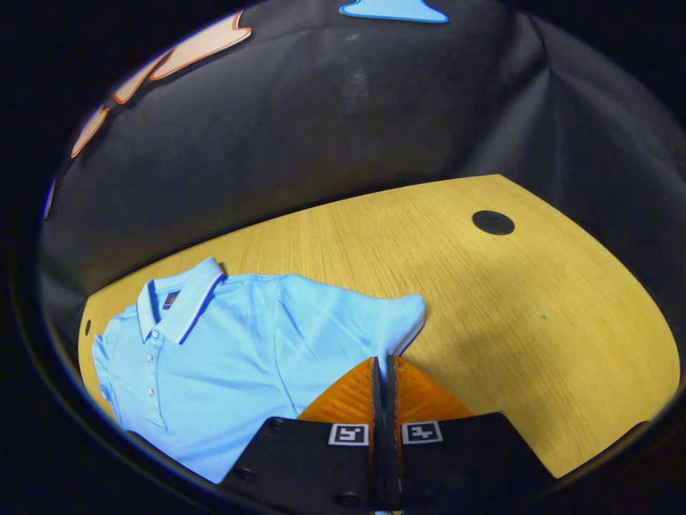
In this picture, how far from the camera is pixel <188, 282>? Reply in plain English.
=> Around 0.229 metres.
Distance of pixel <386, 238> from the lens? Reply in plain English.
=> It's 0.222 metres away.
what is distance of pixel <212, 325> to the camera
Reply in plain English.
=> Around 0.187 metres.
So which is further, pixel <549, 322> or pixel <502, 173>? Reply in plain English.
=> I think pixel <502, 173>.
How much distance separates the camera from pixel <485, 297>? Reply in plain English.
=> It's 0.146 metres away.
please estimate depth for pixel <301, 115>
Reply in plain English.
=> Its depth is about 0.224 metres.
